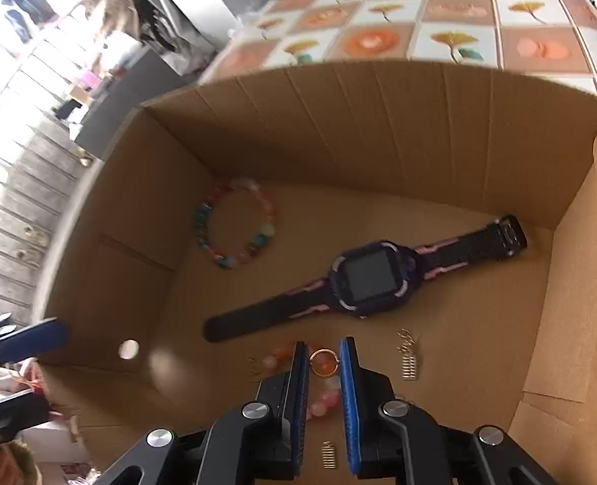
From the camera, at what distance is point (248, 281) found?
235 millimetres

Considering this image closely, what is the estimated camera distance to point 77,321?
195 mm

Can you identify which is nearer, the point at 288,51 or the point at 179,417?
the point at 179,417

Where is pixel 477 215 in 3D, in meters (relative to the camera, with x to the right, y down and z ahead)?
(0.114, -0.020, 0.177)

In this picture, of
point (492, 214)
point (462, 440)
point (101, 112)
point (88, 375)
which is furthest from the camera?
point (101, 112)

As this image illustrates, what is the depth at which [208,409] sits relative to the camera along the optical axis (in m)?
0.208

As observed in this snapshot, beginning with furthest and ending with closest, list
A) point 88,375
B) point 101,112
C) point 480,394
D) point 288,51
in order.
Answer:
point 101,112 > point 288,51 > point 88,375 > point 480,394

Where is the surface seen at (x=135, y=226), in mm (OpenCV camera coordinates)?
(-135, -16, 234)

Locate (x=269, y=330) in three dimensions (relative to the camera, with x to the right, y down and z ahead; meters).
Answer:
(-0.021, 0.061, 0.211)

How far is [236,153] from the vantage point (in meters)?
0.240

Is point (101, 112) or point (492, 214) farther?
point (101, 112)

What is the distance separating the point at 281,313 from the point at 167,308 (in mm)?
124

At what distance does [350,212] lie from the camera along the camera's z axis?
0.721ft

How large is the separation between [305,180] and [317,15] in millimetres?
343

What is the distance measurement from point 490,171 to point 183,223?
9.78 inches

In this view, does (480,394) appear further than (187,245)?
No

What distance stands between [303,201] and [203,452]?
19.9cm

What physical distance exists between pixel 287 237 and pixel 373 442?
181 millimetres

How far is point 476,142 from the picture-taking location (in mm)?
127

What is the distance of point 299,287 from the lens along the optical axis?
21.0 centimetres

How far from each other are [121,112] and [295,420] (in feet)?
5.008

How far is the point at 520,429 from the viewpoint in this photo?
103 mm

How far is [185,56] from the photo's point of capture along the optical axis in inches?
60.18
